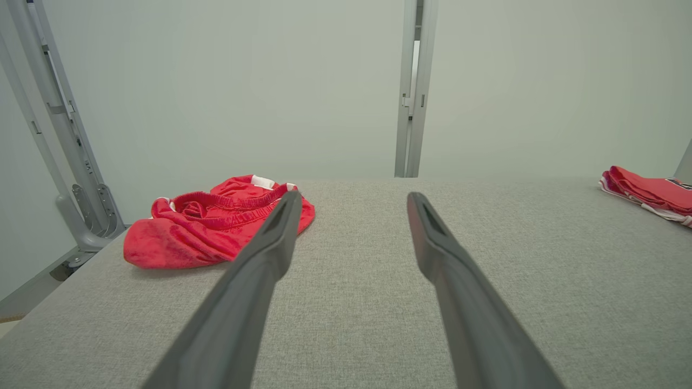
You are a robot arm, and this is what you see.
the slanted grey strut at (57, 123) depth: 75.8 cm
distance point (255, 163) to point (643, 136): 127.2 cm
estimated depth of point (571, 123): 79.9 cm
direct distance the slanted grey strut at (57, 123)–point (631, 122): 179.4 cm
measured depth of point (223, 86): 75.7 cm
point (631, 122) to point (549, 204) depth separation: 37.6 cm
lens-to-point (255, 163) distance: 85.7 cm
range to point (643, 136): 81.7 cm
